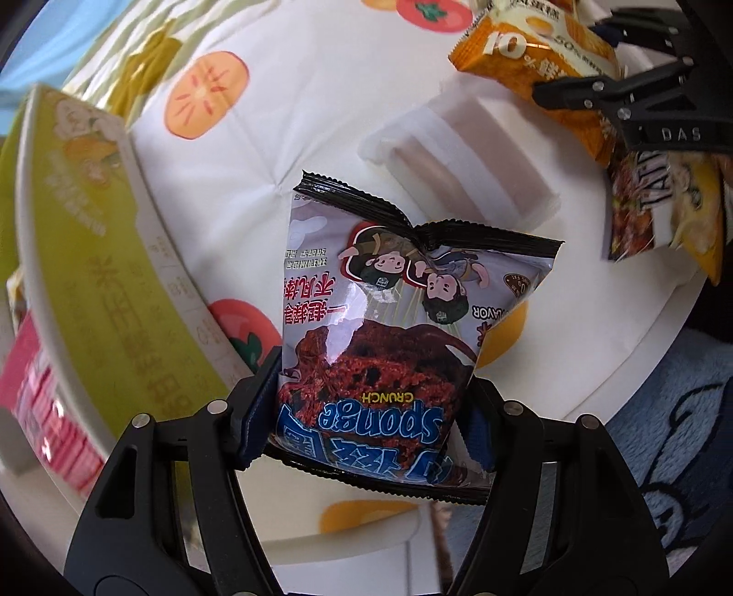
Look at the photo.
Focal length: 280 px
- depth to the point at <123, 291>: 4in.
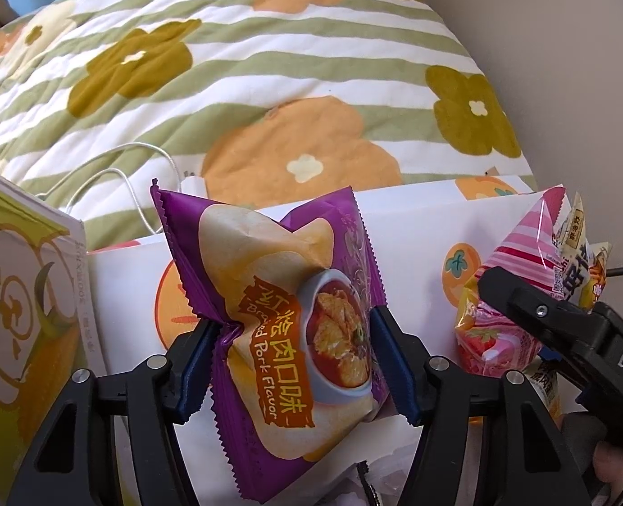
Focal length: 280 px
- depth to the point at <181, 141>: 13in.
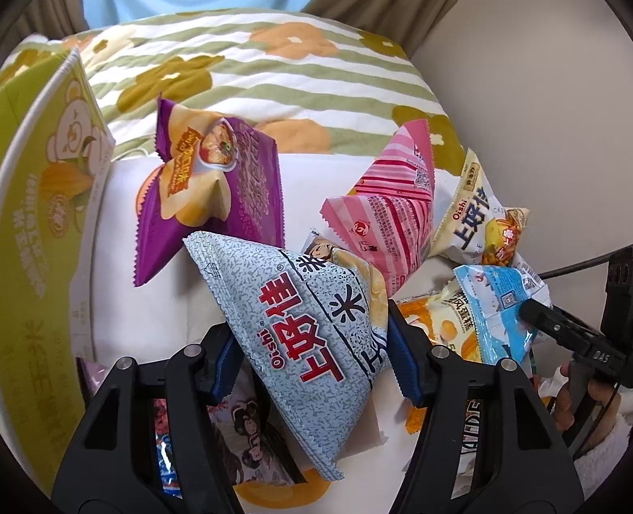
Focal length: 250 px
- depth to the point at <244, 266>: 4in.
